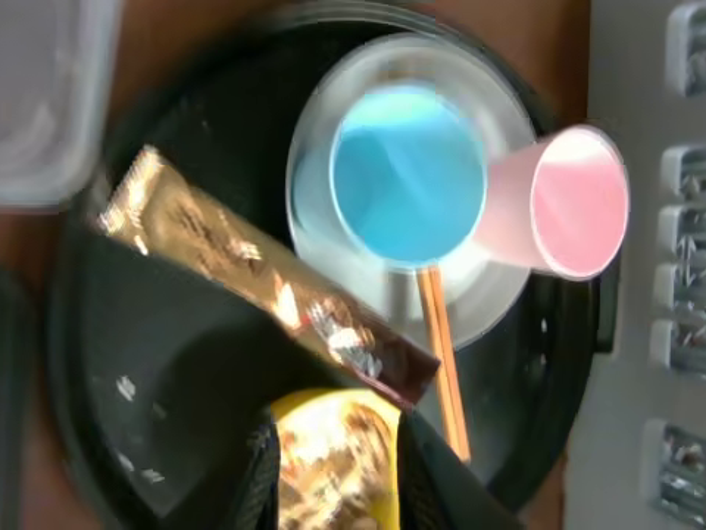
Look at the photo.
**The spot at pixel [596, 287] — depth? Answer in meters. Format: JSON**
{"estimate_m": 0.375}

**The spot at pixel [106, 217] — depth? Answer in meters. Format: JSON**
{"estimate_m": 0.221}

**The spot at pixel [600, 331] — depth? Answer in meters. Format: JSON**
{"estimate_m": 0.379}

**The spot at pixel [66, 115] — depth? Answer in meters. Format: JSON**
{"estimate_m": 0.218}

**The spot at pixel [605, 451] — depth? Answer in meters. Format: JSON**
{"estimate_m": 0.371}

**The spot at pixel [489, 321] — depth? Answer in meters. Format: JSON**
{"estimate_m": 0.324}

